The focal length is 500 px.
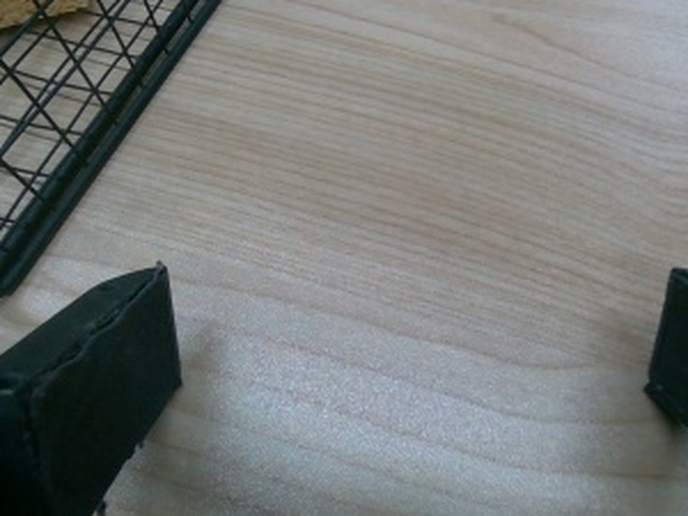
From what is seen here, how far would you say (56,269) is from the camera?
0.360 ft

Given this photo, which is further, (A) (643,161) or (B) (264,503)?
(A) (643,161)

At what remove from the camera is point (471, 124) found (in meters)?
0.122

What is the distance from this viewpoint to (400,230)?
0.110 meters

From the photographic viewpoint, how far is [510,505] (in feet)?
0.277

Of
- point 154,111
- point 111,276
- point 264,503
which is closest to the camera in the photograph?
point 264,503

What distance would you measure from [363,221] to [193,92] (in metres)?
0.059

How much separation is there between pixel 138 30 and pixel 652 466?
157 millimetres

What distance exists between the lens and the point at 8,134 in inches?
4.98

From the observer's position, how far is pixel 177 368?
94mm

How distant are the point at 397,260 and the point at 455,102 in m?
0.048

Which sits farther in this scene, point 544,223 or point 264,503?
point 544,223

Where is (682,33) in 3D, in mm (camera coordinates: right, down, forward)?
(95, -63, 134)

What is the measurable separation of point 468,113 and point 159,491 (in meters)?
0.106

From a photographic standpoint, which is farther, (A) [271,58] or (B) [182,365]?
(A) [271,58]

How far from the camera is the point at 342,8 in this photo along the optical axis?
0.144m

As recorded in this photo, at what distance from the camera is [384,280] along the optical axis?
105 mm

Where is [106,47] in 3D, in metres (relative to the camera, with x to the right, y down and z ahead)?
(-0.065, -0.058, 0.139)

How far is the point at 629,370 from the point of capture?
9.4cm

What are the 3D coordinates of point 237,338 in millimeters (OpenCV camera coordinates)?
(-21, 16, 101)

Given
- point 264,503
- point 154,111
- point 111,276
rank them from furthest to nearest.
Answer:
point 154,111, point 111,276, point 264,503

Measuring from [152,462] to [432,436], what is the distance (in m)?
0.051

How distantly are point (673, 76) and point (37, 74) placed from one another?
0.554ft
